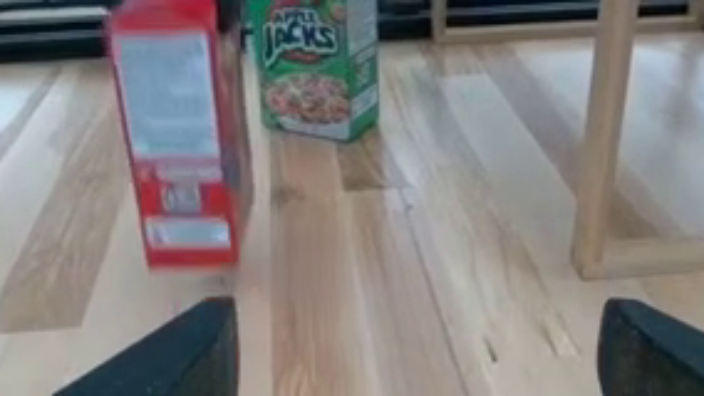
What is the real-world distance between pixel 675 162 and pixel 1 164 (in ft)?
1.456

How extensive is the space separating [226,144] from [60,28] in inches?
19.31

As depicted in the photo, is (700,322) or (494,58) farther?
(494,58)

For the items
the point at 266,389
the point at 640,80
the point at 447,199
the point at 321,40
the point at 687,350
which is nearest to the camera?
the point at 687,350

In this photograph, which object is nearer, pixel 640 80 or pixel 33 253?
pixel 33 253

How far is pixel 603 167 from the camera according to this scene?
0.370 metres

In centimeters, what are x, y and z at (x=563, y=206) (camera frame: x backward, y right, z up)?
(-46.1, 12.2, -0.5)

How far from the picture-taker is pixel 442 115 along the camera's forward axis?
584mm

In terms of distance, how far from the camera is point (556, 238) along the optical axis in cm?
43.1

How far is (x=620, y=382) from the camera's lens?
0.097 m

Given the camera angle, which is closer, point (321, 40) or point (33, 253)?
point (33, 253)

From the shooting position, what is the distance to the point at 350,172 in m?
0.509

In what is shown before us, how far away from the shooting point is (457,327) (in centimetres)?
36.5

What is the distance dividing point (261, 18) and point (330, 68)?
0.059 m

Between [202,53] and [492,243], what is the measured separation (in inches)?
7.74

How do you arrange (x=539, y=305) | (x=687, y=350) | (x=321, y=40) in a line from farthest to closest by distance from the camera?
(x=321, y=40)
(x=539, y=305)
(x=687, y=350)

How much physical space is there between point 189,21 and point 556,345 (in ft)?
0.679

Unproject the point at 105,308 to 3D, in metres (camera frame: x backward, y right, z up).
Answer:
(-0.389, -0.120, -0.054)

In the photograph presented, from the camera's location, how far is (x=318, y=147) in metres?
0.544

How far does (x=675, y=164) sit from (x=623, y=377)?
0.448 metres

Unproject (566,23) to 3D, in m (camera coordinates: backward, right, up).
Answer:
(-0.759, 0.204, 0.166)

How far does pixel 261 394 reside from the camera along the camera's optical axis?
0.333m

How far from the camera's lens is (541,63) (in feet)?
2.204
